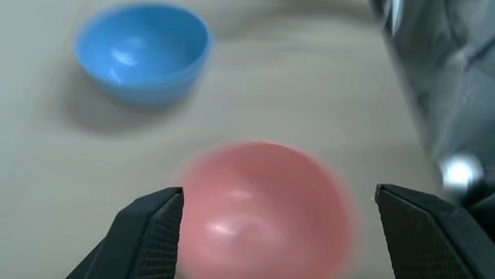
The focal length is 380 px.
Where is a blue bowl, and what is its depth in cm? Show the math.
Position in the image: (145, 50)
Edges: (78, 39), (203, 64)
Span in the image = √((203 - 78)² + (64 - 39)²) = 127 px
Physical span ≈ 12.5 cm
Depth = focal length · physical span / span in the image = 380 · 12.5 / 127 = 37.4 cm
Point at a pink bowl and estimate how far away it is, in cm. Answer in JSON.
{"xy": [266, 240], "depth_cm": 30.4}
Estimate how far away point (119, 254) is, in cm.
6.8
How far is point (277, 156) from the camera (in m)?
0.305
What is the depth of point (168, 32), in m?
0.412
